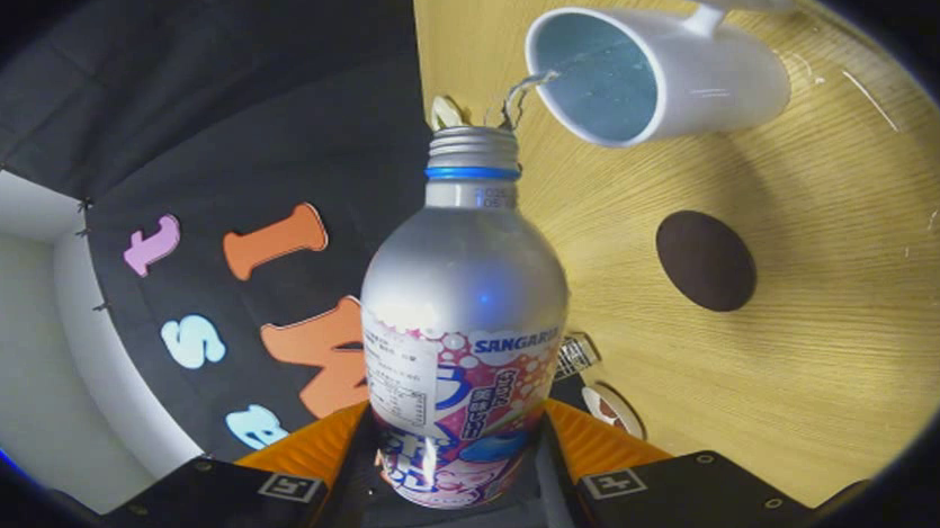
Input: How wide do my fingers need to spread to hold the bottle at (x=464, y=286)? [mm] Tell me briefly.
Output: Approximately 58 millimeters.
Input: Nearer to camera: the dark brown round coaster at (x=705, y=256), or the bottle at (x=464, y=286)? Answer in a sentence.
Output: The bottle is the nearer one.
